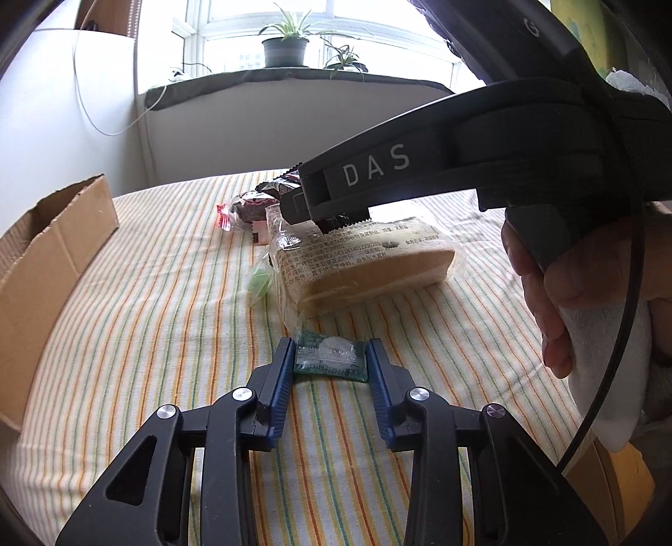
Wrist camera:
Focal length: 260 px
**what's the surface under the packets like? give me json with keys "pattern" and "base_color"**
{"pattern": "striped", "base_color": "white"}

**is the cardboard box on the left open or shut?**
the cardboard box is open at the top.

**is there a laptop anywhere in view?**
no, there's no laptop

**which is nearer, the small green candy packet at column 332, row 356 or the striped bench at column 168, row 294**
It's the small green candy packet.

